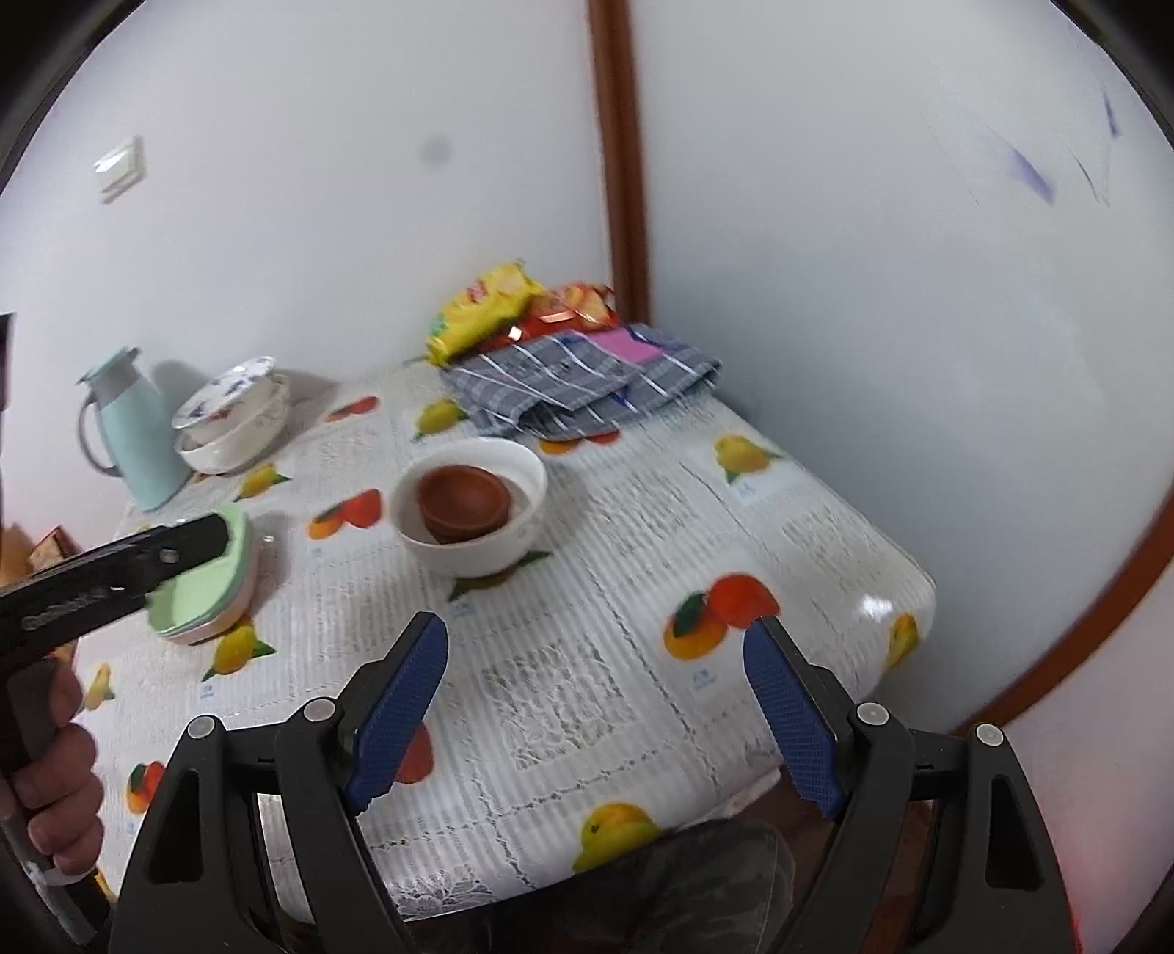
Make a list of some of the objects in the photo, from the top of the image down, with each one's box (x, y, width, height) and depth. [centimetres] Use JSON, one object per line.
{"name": "yellow snack bag", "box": [427, 262, 117, 103], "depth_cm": 54.9}
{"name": "red snack bag", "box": [476, 283, 146, 70], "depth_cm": 57.2}
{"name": "blue plaid cloth", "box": [441, 324, 279, 116], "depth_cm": 47.4}
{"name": "white bowl", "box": [175, 374, 115, 101], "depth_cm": 43.1}
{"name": "white bowl", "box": [390, 437, 157, 141], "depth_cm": 34.9}
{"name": "brown bowl", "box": [415, 465, 96, 79], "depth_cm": 32.0}

